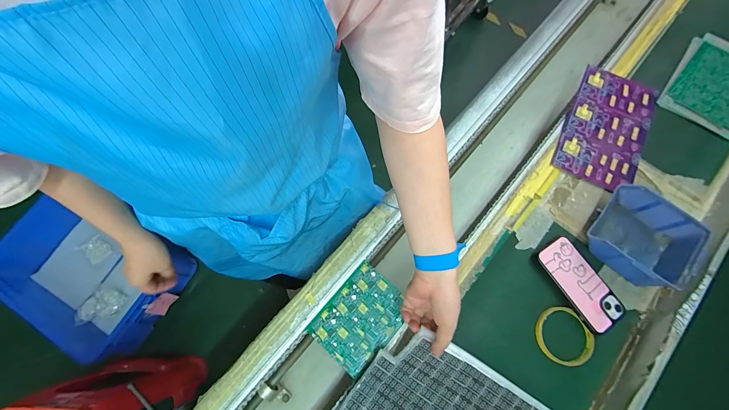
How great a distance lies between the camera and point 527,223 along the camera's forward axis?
21.19 inches

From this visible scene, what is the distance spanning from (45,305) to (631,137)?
5.818 feet

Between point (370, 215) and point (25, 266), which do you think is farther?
point (25, 266)

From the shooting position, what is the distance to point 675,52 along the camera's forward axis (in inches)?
26.44

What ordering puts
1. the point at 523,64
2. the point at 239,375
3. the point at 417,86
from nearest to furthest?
the point at 417,86
the point at 239,375
the point at 523,64

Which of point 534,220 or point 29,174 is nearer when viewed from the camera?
point 29,174

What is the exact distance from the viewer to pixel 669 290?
0.474m

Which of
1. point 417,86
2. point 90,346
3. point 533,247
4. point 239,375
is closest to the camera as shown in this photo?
point 417,86

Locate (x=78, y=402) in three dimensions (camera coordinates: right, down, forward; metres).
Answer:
(-0.708, 0.490, 0.764)

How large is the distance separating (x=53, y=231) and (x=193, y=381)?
0.819m

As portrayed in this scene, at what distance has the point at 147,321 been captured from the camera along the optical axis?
110.4 centimetres

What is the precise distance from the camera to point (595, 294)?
0.489 meters

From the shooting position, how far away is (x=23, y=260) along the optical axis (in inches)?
43.90

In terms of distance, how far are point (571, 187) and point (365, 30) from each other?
508 millimetres

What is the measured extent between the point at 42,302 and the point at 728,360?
2.590 m

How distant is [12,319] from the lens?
1194 mm

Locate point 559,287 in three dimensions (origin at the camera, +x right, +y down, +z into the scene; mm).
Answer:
(313, 132, 491)

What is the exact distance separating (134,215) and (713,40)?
3.724ft

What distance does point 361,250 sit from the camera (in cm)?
53.6

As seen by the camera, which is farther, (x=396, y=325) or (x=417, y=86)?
(x=396, y=325)

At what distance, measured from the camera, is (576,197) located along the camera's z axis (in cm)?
55.2

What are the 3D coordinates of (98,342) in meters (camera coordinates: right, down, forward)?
(-0.928, 0.481, 1.077)

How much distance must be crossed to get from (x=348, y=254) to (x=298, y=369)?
0.812ft
